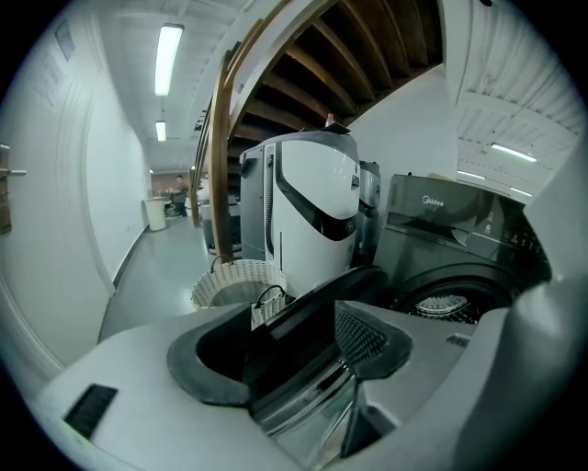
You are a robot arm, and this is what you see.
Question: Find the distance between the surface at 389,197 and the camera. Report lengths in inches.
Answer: approximately 11.5 in

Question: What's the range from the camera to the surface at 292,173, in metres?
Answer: approximately 0.563 m

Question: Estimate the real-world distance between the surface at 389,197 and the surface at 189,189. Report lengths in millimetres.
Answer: approximately 3308 mm

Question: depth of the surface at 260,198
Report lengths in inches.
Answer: approximately 26.9 in

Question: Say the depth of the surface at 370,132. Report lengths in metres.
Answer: approximately 1.268 m

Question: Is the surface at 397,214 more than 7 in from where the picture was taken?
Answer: yes

